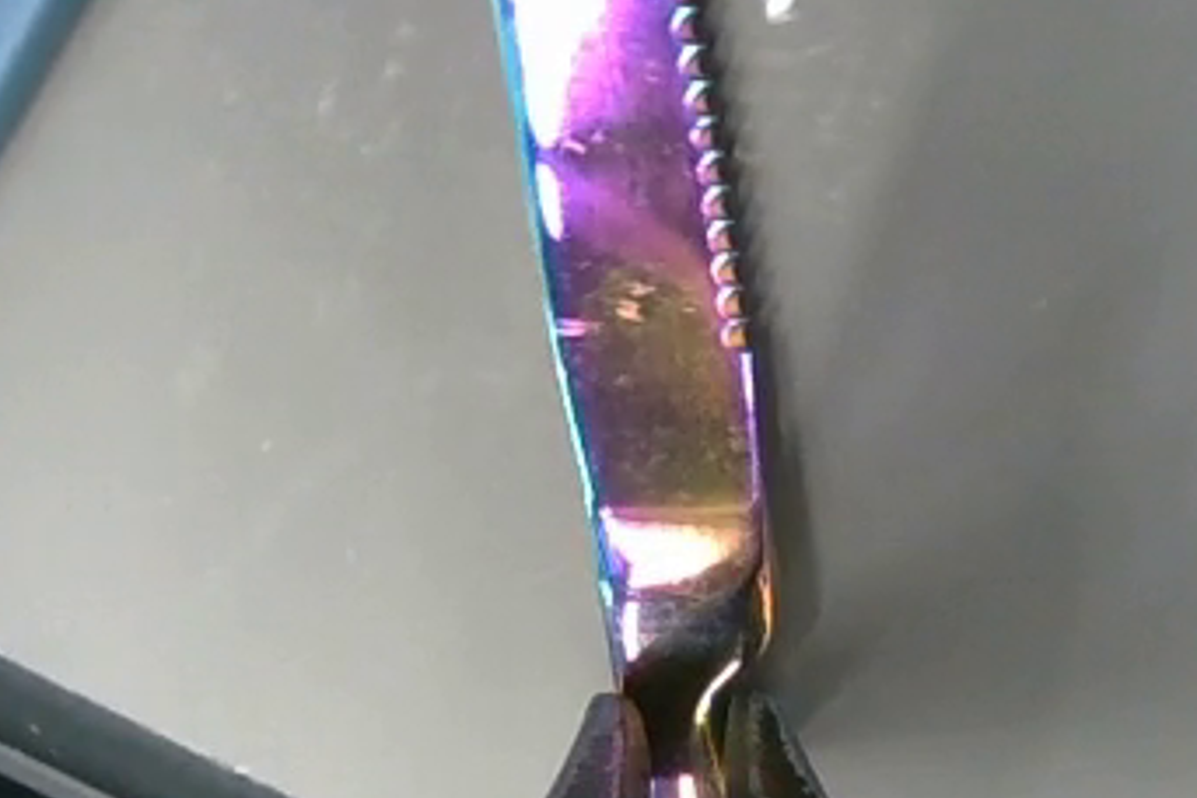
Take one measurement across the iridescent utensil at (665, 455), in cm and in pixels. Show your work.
Physical size ≈ 1.8 cm
Edges: (583, 469), (759, 440)
Size in pixels = √((759 - 583)² + (469 - 440)²) = 178 px
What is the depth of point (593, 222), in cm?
12.5
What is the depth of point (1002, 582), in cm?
13.5
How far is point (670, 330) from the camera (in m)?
0.13
